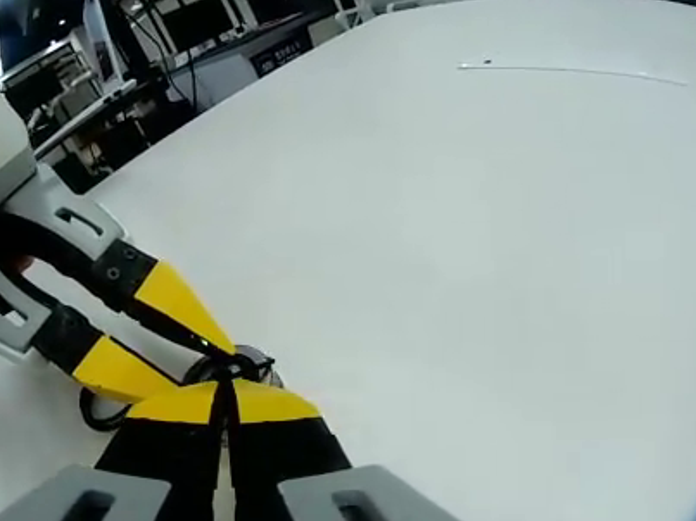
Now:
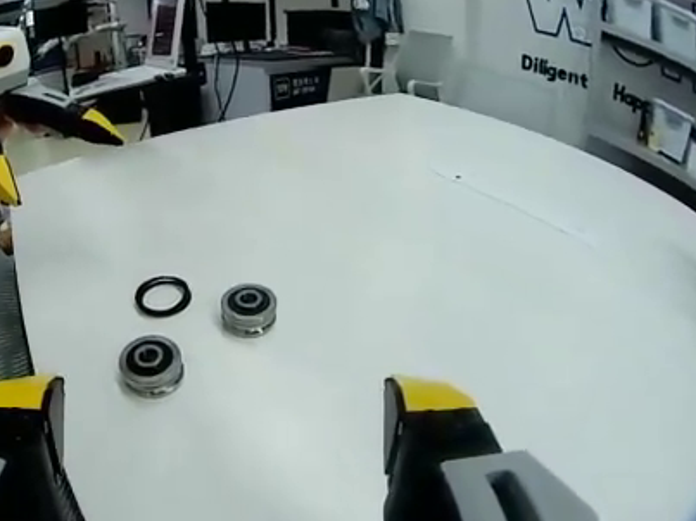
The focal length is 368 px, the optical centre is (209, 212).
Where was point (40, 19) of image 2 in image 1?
[14, 97]
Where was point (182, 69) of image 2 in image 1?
[130, 81]
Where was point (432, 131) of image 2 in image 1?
[430, 32]
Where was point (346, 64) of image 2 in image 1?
[319, 18]
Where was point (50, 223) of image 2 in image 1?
hidden
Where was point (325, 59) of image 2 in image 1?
[297, 21]
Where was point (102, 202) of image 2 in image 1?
hidden
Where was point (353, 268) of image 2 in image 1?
[395, 246]
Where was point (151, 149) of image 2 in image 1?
[120, 180]
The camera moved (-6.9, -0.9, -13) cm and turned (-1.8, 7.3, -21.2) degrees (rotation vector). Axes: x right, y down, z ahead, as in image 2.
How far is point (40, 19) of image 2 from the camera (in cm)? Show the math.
Same point in image 1: (14, 97)
Lens distortion: too large to triangulate
Estimated depth ≈ 280.9 cm
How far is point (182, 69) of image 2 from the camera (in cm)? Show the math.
Same point in image 1: (130, 81)
Lens distortion: too large to triangulate
Estimated depth ≈ 77.1 cm
